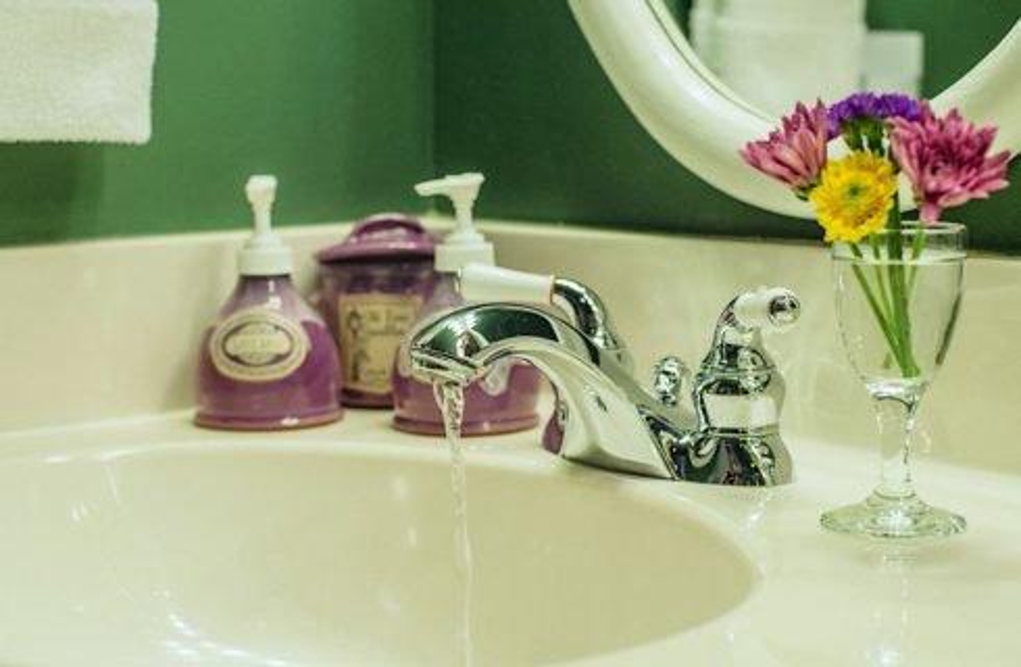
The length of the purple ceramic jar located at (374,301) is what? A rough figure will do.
~12 centimetres.
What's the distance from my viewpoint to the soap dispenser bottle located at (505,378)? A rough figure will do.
~143 centimetres.
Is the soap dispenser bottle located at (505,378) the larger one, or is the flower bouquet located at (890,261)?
The flower bouquet.
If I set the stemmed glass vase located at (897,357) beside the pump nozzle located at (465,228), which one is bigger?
The stemmed glass vase.
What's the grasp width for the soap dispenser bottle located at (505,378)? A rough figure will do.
~8 centimetres.
